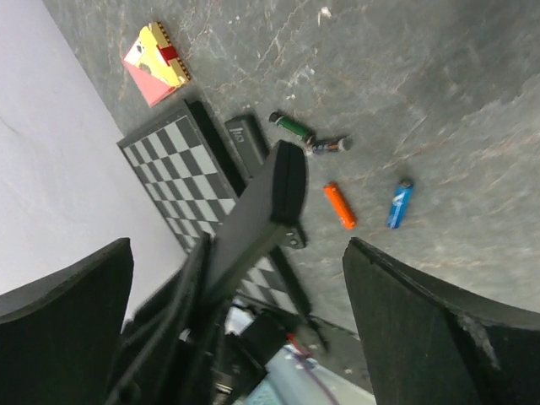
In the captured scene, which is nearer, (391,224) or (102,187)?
(391,224)

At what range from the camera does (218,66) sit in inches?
13.21

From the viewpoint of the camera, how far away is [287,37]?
26.1cm

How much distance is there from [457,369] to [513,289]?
0.709ft

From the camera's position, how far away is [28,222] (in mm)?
627

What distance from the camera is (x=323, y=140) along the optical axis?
294 millimetres

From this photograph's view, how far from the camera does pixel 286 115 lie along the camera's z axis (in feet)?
1.011

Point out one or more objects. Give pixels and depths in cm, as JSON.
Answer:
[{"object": "small black cover", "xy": [247, 139], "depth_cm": 34.6}]

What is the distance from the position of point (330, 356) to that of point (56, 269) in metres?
0.517

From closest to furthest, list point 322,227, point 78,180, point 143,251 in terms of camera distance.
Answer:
point 322,227, point 78,180, point 143,251

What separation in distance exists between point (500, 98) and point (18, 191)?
27.87 inches

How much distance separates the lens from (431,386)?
0.274 feet

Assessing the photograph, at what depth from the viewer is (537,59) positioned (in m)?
0.172

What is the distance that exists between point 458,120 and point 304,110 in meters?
0.114

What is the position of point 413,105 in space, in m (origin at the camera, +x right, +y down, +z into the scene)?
(0.086, -0.058, 0.225)

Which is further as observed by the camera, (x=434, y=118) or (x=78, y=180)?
(x=78, y=180)

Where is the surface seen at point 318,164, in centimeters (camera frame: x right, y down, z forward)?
(4.1, -3.2, 31.6)

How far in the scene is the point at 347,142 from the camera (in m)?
0.274
